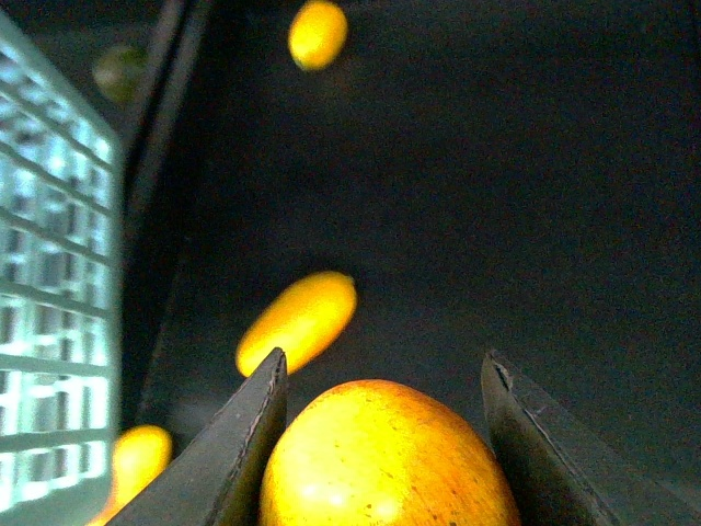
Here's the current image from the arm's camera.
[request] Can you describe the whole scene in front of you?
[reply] A large, shiny, rounded orange-yellow object is between my dark gripper fingers at the bottom of the view. More yellow-orange objects, some of them elongated, lie on a dark surface beyond it. A pale green, open-grid container stands on the left.
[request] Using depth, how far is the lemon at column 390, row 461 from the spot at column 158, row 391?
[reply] 17.0 inches
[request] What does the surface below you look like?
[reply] It is a dark, nearly black surface that looks mostly plain.
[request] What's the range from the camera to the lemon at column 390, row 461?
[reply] 2.6 inches
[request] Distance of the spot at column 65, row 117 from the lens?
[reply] 10.9 inches
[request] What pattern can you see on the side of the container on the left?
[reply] Its side has a grid of roughly rectangular openings.
